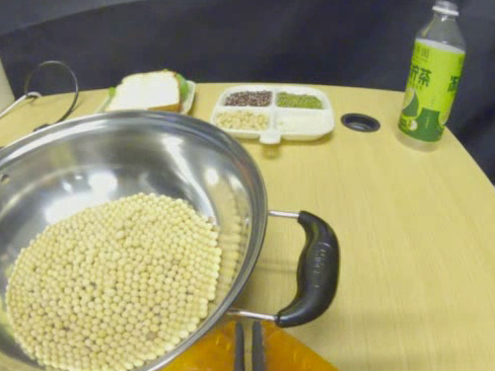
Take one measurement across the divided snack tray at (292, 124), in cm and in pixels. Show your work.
True size ≈ 16.0 cm
Edge pixels: (212, 114), (333, 114)
Apparent size = 333 − 212 = 121 px
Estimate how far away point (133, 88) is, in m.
0.456
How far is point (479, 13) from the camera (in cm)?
43.9
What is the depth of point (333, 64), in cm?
60.4
